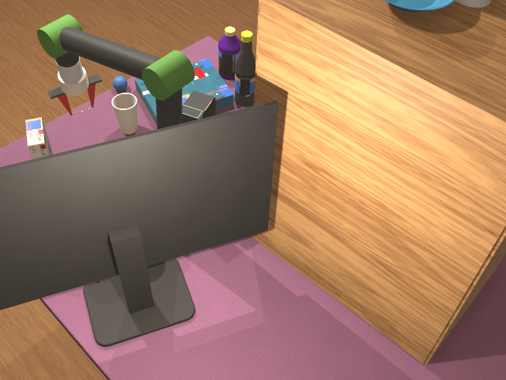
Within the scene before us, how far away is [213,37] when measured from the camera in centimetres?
347.0

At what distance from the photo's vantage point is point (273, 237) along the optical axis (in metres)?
1.39

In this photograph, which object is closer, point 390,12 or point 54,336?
point 390,12

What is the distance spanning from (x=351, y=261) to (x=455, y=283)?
0.772ft

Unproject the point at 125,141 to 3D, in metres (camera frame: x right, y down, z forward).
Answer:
(-0.204, -0.078, 0.966)

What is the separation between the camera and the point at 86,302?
1.33 m

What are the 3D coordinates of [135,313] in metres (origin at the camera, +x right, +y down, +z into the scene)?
(-0.255, 0.268, 1.311)

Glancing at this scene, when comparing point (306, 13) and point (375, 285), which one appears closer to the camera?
point (306, 13)

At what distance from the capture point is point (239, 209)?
47.99 inches

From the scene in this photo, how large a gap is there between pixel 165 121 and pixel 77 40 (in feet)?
0.85

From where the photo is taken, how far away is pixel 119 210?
1087 millimetres

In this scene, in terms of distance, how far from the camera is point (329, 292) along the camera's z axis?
1.36 metres

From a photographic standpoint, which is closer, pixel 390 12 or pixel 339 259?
pixel 390 12

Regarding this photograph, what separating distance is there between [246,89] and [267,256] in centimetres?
52.0

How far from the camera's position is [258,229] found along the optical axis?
1.30 meters

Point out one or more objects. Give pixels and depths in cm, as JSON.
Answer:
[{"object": "bottle", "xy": [228, 53], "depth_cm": 175.1}, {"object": "cup", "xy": [126, 112], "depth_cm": 159.4}]

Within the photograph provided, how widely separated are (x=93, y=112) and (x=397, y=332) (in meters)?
1.02

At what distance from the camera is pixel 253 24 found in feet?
11.68
